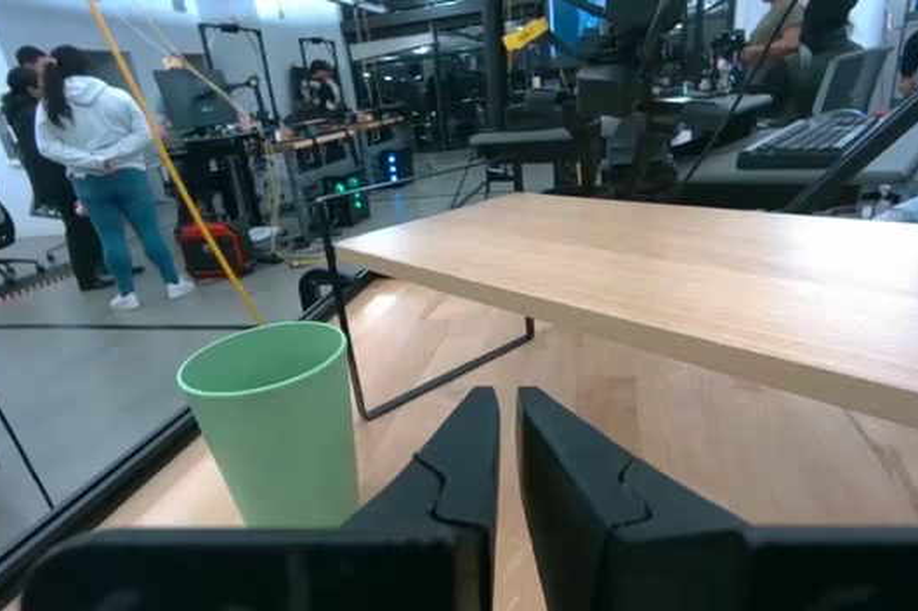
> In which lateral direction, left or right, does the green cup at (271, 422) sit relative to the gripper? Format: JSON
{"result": "left"}
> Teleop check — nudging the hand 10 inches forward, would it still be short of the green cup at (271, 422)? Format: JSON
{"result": false}
